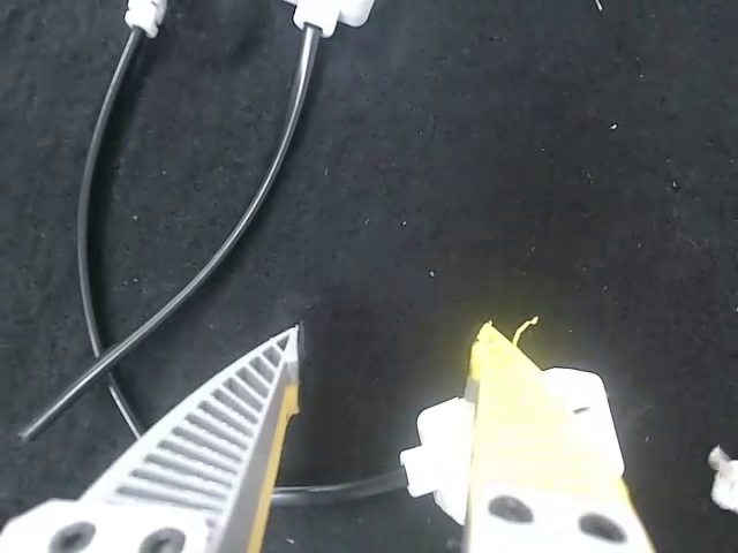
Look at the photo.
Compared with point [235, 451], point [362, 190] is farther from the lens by 0.066 m.
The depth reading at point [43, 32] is 0.142 m.
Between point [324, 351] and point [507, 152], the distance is 0.085 m.
